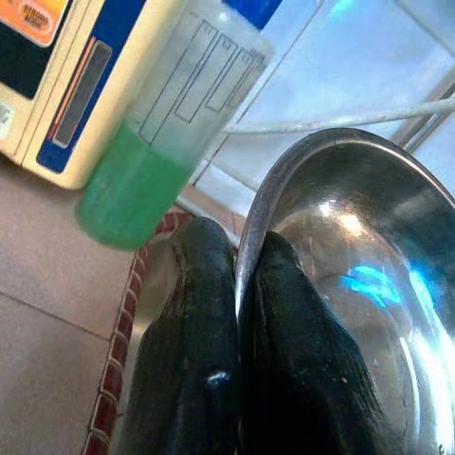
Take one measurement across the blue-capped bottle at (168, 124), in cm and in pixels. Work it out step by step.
True size ≈ 5.5 cm
Opposite edges: (132, 104), (208, 148)
Apparent size = √((208 - 132)² + (148 - 104)²) = 88 px
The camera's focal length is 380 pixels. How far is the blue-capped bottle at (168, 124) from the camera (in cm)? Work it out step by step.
Distance = focal length × true size / apparent size = 380 × 5.5 / 88 = 23.8 cm
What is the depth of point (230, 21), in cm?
21.0
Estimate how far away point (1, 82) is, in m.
0.221
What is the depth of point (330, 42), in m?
0.386
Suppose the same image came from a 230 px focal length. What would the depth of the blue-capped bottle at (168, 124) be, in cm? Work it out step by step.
Distance = focal length × true size / apparent size = 230 × 5.5 / 88 = 14.4 cm
